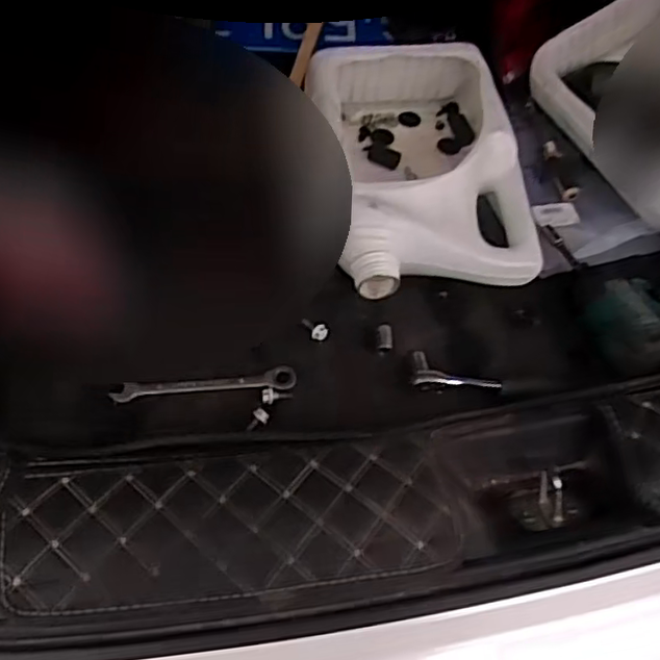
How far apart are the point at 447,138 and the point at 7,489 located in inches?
23.79

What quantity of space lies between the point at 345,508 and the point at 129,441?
0.195 metres

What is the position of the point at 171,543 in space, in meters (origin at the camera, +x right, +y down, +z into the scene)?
(-0.121, 0.162, 0.505)

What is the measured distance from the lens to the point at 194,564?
0.501 meters

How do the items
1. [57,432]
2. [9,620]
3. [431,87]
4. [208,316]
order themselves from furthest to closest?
[431,87] → [208,316] → [57,432] → [9,620]

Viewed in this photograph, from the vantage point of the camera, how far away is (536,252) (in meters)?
0.642

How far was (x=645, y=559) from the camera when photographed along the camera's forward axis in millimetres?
541

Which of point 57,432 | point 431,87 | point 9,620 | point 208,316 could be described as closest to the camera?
point 9,620

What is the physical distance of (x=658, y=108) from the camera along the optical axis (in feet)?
2.414

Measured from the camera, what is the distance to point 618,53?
833mm

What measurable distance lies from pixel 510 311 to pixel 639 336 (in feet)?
0.403

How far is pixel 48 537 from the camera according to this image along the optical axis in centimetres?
49.8

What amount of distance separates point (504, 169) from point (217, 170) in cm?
29.4

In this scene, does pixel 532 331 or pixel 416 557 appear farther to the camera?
pixel 532 331

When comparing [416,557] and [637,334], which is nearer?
[416,557]

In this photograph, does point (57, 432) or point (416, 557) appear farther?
point (57, 432)

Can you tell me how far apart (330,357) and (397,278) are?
0.100m

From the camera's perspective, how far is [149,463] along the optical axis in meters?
0.546

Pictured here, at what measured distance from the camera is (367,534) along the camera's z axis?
51.3 cm

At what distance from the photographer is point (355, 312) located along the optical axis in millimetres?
653

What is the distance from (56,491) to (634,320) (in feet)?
1.727

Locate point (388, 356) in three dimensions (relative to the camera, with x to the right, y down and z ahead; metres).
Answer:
(0.057, 0.026, 0.641)

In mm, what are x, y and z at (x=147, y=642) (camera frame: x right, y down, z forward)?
(-135, 231, 492)
